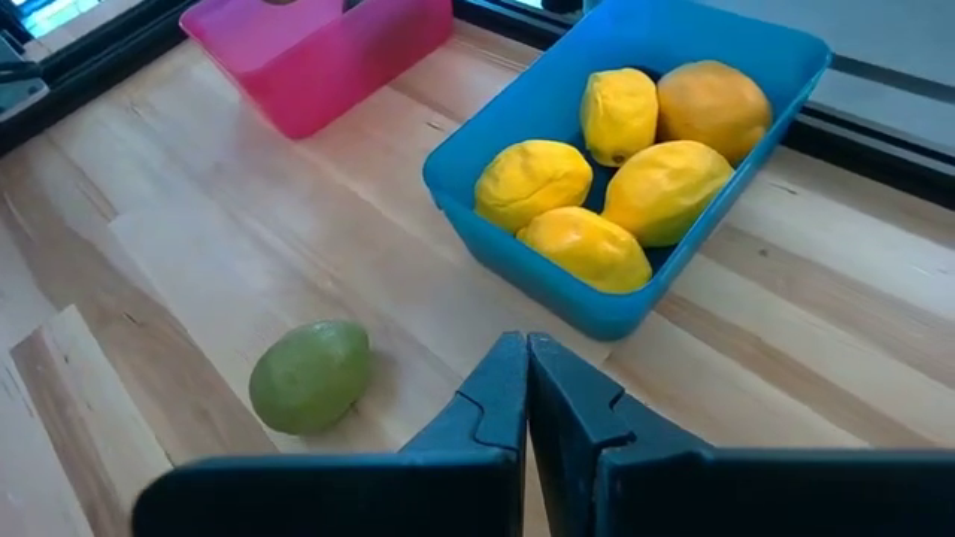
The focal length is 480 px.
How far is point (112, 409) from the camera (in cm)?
27.2
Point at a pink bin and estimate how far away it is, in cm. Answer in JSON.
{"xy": [306, 54], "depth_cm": 32.8}
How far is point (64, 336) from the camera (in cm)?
30.6
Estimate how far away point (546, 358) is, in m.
0.088
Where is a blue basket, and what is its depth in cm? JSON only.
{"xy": [645, 35], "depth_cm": 29.6}
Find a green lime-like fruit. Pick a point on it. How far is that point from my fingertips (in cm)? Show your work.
Where the fingertips would meet: pixel (533, 352), depth ≈ 10.9 cm
Green lime-like fruit: pixel (314, 367), depth ≈ 22.3 cm
Ahead = object depth - fingertip depth = 22.3 - 10.9 = 11.4 cm
Right of the fingertips ≈ -9.0 cm
Down from the fingertips ≈ 2.7 cm
Distance = √(ahead² + right² + down²) = √(11.4² + (-9.0)² + 2.7²) = 14.8 cm
